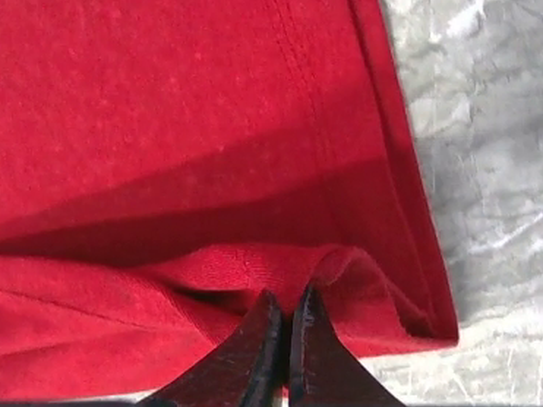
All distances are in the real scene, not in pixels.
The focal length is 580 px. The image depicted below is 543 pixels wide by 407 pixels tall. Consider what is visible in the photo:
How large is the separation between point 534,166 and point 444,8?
56 mm

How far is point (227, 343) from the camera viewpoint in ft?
0.333

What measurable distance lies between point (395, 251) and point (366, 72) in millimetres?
61

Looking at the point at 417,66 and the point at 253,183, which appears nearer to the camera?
the point at 417,66

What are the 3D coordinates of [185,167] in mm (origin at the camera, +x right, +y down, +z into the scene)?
(-30, -13, 207)

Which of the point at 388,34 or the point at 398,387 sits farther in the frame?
the point at 398,387

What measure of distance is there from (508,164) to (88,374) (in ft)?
0.643

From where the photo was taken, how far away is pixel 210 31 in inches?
7.17

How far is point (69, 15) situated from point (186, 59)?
41mm

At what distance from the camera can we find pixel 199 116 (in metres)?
0.197

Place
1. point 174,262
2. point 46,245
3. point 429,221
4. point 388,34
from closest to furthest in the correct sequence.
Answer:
point 388,34, point 429,221, point 174,262, point 46,245

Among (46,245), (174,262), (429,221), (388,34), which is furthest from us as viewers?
(46,245)

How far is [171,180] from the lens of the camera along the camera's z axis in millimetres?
211

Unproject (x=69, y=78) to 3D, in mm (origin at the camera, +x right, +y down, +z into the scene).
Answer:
(-69, -43, 203)

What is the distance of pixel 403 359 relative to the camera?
221 mm

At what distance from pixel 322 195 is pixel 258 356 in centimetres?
10.6

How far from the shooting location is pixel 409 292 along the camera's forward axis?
0.651 ft

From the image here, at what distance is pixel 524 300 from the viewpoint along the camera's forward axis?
0.195 metres

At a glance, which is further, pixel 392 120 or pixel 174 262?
pixel 174 262

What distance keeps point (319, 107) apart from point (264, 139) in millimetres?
22

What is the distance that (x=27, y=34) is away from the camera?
200 mm

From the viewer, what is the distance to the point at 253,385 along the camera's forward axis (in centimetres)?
8.3

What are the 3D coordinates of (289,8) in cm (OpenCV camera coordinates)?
(0.5, -5.7, 17.2)
